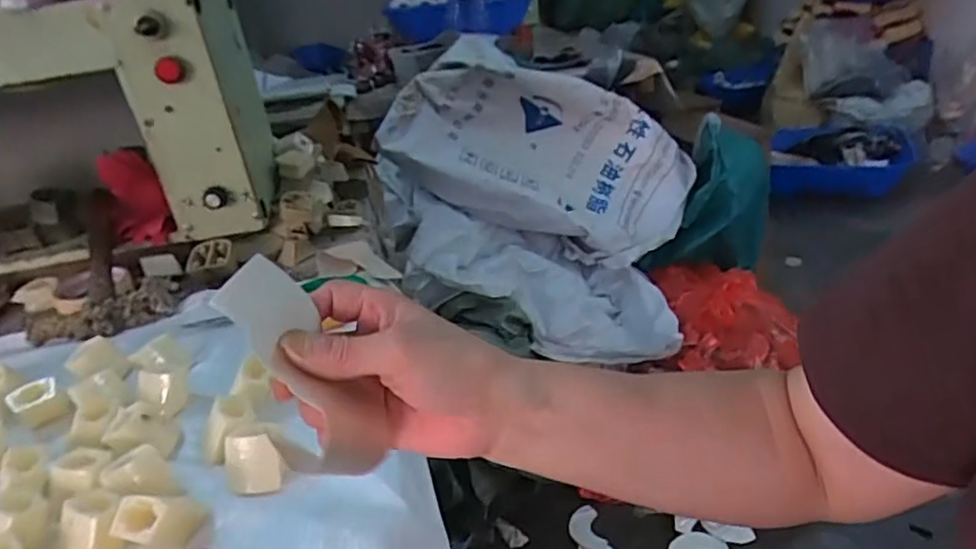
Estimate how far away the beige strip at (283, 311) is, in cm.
30.6
